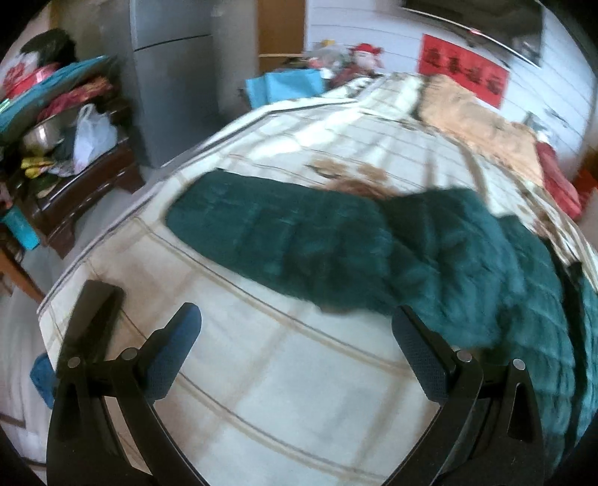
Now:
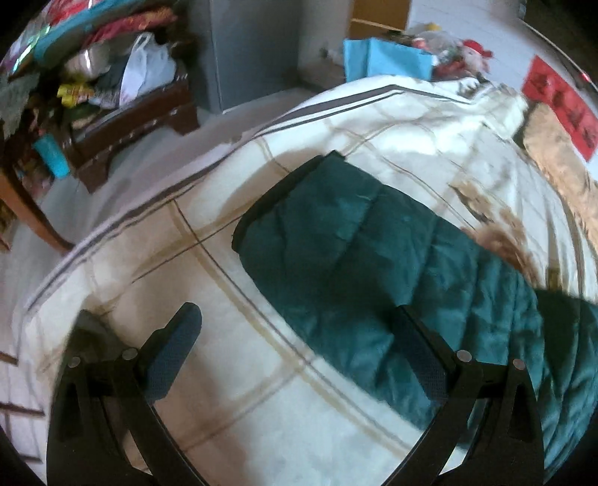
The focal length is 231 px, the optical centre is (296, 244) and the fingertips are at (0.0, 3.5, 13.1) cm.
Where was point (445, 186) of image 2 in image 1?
[300, 166]
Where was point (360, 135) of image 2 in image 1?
[240, 154]
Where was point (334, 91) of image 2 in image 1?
[225, 130]
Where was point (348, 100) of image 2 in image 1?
[235, 133]
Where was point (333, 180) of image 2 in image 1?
[210, 180]
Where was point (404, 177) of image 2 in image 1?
[267, 170]
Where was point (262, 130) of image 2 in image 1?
[178, 167]
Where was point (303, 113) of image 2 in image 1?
[204, 151]
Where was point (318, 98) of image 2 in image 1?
[214, 137]
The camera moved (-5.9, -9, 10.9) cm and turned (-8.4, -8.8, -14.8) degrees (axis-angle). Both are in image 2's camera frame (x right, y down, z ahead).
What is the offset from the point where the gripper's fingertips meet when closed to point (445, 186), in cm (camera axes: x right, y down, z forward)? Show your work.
Same point in image 1: (300, 166)
Lens distortion: too large to triangulate
Depth by eye ≈ 18.9 cm
Right of the camera ≈ 14.8 cm
Down from the camera ≈ -5.7 cm
From the fingertips = (right, down, depth) − fingertips = (14.8, -5.7, 18.9) − (0.0, 3.5, 13.1) = (14.8, -9.2, 5.8) cm
Between the fingers? no
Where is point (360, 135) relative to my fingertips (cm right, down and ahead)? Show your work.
Same point in image 1: (240, 154)
Lens distortion: too large to triangulate
Depth by eye ≈ 21.6 cm
Right of the camera ≈ 6.7 cm
Down from the camera ≈ -11.5 cm
From the fingertips = (right, down, depth) − fingertips = (6.7, -11.5, 21.6) − (0.0, 3.5, 13.1) = (6.7, -15.0, 8.5) cm
Between the fingers? no
